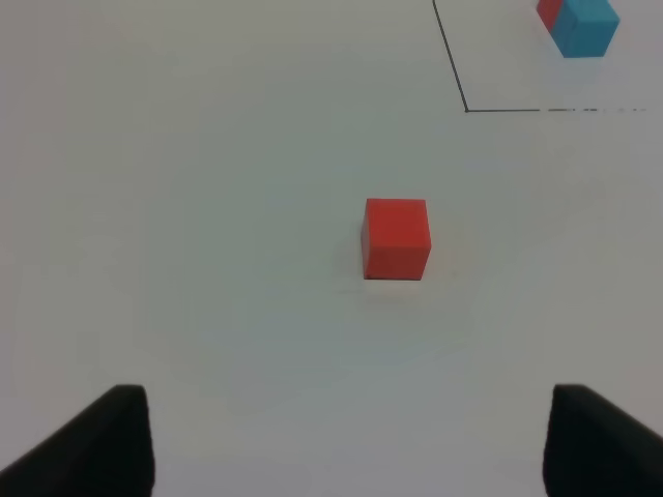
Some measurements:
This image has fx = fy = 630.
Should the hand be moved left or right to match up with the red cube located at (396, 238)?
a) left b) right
b
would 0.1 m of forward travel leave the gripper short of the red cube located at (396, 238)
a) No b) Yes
b
